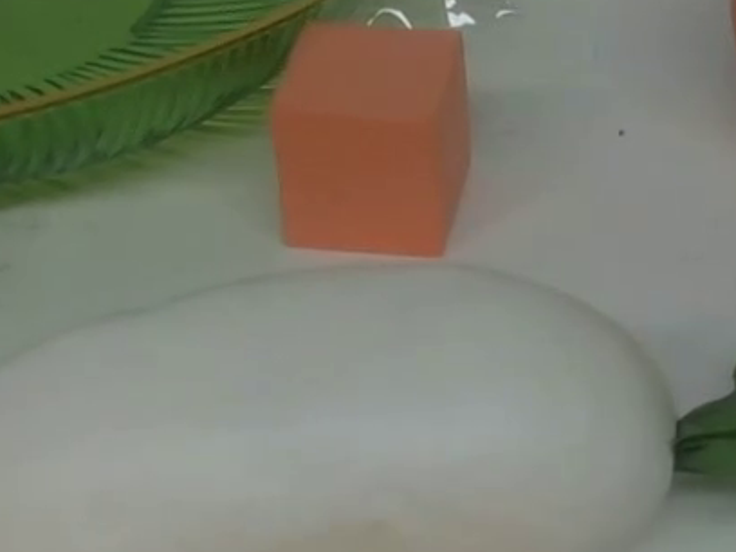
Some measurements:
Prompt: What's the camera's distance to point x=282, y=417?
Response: 26.1 centimeters

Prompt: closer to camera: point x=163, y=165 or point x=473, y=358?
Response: Point x=473, y=358

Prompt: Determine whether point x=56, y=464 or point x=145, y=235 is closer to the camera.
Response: Point x=56, y=464

